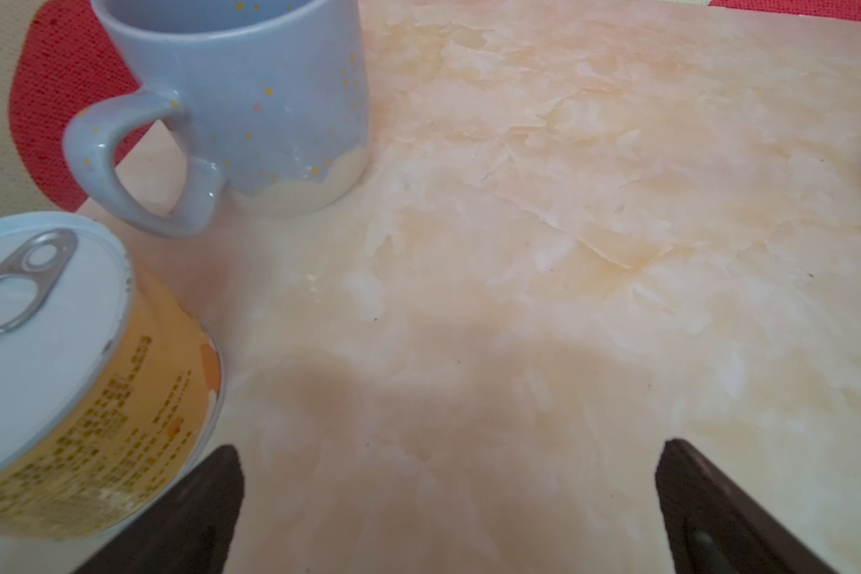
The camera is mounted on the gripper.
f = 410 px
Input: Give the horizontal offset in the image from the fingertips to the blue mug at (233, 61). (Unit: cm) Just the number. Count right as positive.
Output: -6.7
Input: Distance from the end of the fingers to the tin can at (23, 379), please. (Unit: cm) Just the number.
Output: 10.3
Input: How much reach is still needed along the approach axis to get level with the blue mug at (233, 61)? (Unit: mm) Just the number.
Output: 78
